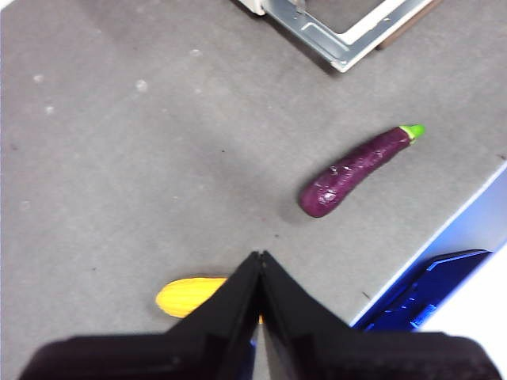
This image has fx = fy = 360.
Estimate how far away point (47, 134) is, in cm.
54.5
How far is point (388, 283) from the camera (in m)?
0.38
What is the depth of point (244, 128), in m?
0.48
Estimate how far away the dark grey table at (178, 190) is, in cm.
47.4
